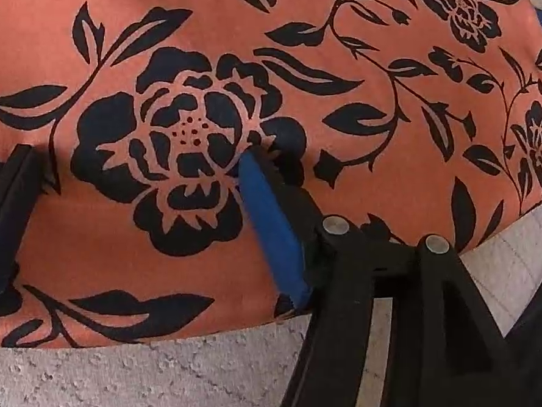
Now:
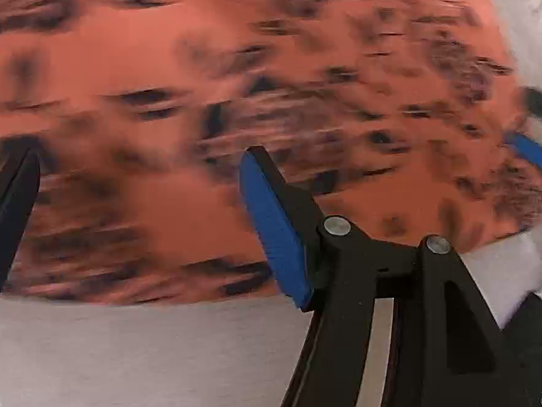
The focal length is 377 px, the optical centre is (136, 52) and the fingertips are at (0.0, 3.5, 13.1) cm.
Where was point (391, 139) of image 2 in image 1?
[373, 112]
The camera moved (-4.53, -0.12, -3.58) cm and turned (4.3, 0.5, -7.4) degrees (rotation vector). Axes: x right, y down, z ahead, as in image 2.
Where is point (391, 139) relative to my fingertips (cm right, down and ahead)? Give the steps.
In image 1: (373, 112)
Lens distortion: too large to triangulate
Depth by eye ≈ 16.1 cm
Right of the camera ≈ 13.3 cm
Down from the camera ≈ 4.6 cm
From the fingertips = (right, down, depth) - fingertips = (13.3, 4.6, 16.1) - (0.0, 3.5, 13.1) = (13.3, 1.1, 3.0) cm
Between the fingers? no
